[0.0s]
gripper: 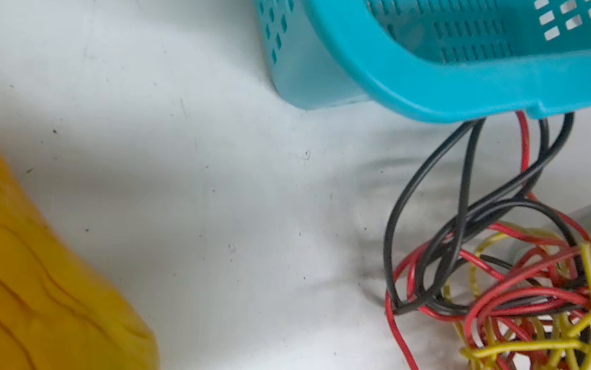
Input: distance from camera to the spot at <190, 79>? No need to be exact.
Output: 18 centimetres
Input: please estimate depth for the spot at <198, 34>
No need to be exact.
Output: 18 centimetres
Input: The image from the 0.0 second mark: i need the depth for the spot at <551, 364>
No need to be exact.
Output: 15 centimetres
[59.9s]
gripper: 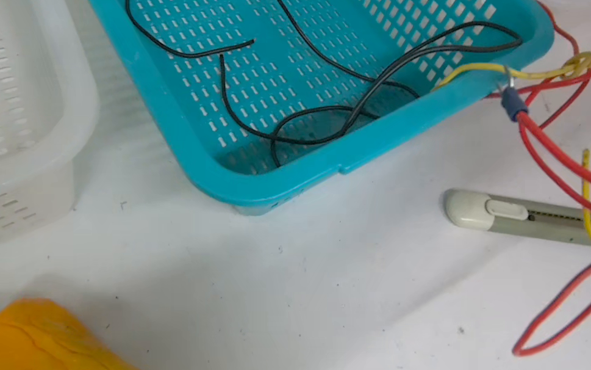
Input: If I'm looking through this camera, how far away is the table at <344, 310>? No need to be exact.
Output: 26 centimetres
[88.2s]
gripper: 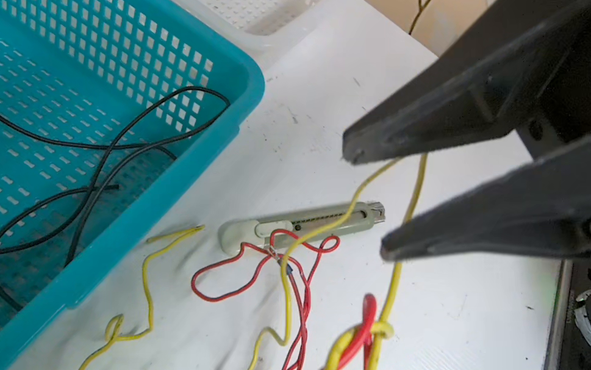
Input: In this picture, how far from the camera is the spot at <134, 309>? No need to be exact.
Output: 30 centimetres
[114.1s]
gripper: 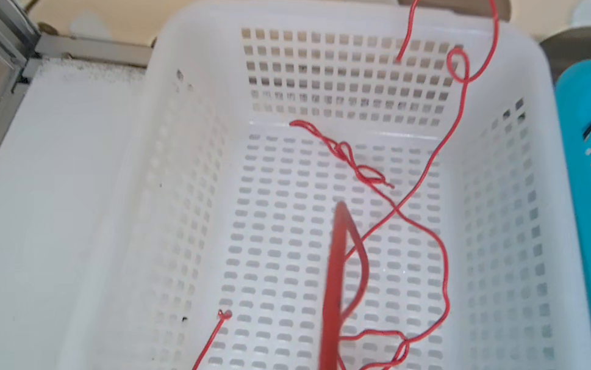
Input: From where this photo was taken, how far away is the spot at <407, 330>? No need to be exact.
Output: 30 centimetres
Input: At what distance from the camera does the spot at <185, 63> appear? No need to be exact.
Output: 29 centimetres
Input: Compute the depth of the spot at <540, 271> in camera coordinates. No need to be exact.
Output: 22 centimetres
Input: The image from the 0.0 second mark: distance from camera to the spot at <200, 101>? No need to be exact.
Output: 18 centimetres
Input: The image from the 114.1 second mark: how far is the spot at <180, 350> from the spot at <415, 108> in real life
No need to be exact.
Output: 25 centimetres
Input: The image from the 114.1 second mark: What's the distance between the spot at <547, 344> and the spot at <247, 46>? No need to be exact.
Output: 26 centimetres
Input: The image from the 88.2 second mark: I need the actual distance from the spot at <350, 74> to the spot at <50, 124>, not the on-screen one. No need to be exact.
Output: 33 centimetres
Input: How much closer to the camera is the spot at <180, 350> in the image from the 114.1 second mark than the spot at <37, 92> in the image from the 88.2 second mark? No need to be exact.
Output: 7 centimetres
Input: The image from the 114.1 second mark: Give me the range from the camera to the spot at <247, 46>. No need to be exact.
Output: 31 centimetres
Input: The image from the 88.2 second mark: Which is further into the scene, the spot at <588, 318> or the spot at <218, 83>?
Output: the spot at <588, 318>
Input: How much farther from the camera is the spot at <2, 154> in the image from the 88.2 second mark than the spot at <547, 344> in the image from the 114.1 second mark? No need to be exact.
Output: 12 centimetres
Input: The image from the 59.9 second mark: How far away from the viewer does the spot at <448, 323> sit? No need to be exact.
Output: 27 centimetres
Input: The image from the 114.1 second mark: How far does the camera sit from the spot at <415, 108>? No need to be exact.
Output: 33 centimetres
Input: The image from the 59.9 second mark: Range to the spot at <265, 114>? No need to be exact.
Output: 33 centimetres
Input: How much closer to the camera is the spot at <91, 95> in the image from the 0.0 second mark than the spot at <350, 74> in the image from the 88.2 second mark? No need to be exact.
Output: 35 centimetres
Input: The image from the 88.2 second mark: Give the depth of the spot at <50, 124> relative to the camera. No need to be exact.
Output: 36 centimetres
